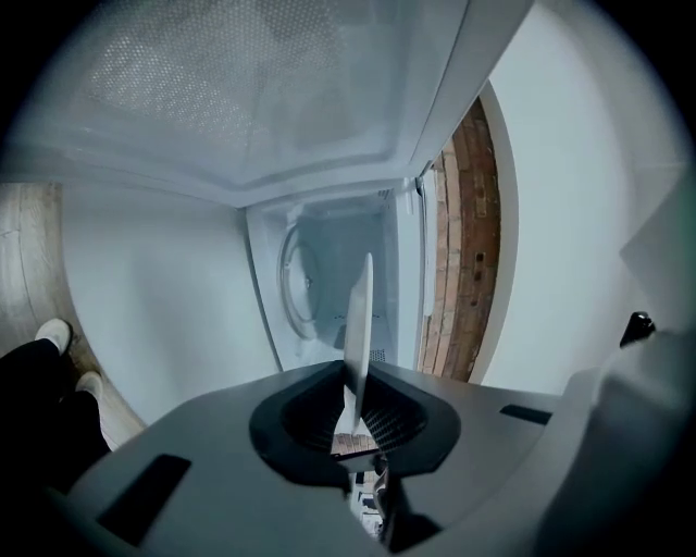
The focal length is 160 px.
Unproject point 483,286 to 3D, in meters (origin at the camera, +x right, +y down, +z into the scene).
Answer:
(0.560, 0.032, 0.575)

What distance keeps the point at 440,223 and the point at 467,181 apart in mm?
202

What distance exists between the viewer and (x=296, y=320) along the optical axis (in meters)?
0.28

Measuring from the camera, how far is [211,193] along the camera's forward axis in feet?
0.48

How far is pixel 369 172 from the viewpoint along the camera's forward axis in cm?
15.8

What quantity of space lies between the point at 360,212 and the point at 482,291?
1.972ft

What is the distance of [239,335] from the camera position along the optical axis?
19.9 centimetres

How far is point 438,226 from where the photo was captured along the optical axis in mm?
544

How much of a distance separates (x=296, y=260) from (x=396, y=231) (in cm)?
19.9

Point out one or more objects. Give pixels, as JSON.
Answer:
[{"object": "glass turntable", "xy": [293, 272]}]

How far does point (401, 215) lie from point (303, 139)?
132 millimetres

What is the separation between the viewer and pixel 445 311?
624 mm

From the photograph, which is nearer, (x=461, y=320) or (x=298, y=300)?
(x=298, y=300)

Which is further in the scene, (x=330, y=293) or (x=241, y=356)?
(x=330, y=293)

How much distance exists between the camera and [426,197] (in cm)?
17.4

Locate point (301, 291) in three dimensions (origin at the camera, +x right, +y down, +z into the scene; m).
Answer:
(-0.096, 0.024, 0.323)

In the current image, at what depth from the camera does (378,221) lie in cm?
42.0

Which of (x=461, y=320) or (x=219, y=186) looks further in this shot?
(x=461, y=320)
